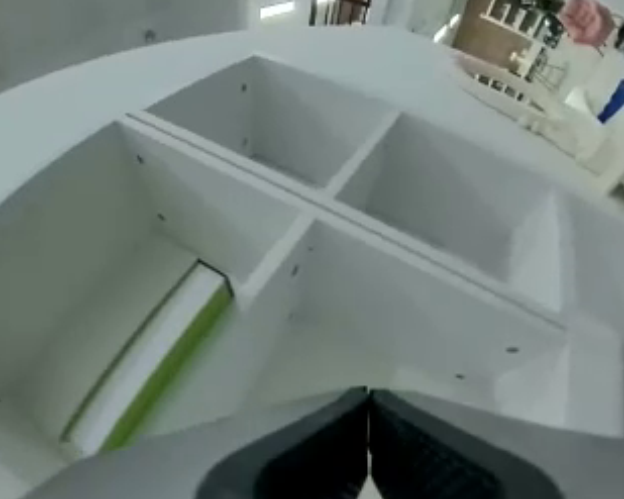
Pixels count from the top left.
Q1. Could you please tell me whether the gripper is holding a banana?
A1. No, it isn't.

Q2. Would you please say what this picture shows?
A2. A wrist or gripper camera looks over a white shelf unit with several open compartments, one of which holds a white and green object that looks like a book.

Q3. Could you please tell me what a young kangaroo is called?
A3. A joey.

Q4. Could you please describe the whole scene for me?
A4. A white unit divided into open compartments fills most of the view, with the dark tips of a gripper at the bottom edge. A book-like object with a green side lies in the compartment on the left. In the background there are light-coloured furnishings and something pink near the top right corner.

Q5. If you measured from the camera, would the surface at (x=309, y=306) or the book at (x=152, y=362) be closer? Reply in plain English.
A5. Of the surface at (x=309, y=306) and the book at (x=152, y=362), the shallower in depth is the book at (x=152, y=362).

Q6. Which one's further back, the surface at (x=499, y=196) or the surface at (x=493, y=95)? Reply in plain English.
A6. Of the surface at (x=499, y=196) and the surface at (x=493, y=95), the camera is farther from the surface at (x=493, y=95).

Q7. How far is the surface at (x=160, y=81) from me, looking through this camera? Reply in plain English.
A7. From the look of it, the surface at (x=160, y=81) is 0.923 m from the camera.

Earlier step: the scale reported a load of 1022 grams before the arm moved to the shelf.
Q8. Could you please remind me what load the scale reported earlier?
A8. The scale reported a load of 1022 grams.

